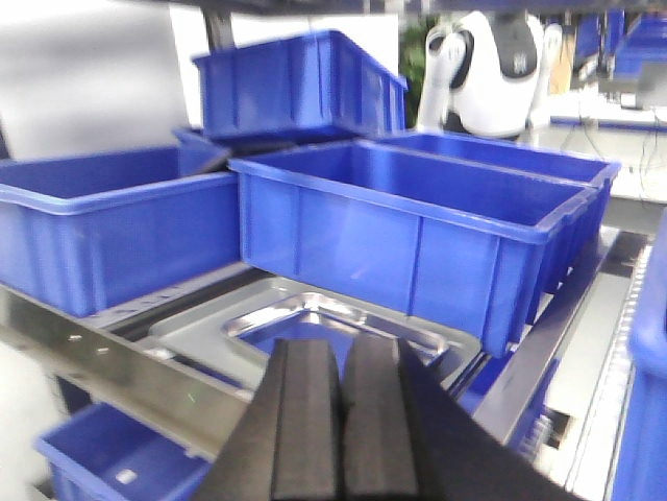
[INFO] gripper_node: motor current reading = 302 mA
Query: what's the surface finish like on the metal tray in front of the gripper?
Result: smooth and reflective
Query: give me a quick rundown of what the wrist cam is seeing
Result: Several blue plastic bins sit on and around a metal frame, with a metal tray in front of the middle ones. Dark gripper fingers come up from the bottom edge. A white and black machine, possibly a robot, stands blurred in the background.
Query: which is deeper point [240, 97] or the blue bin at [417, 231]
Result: Point [240, 97].
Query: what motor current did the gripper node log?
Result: 302 mA
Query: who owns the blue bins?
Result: can't tell from the photo
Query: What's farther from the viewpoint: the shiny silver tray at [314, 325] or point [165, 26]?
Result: Point [165, 26].
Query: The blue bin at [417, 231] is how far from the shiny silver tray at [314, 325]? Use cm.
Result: 19.0 cm.
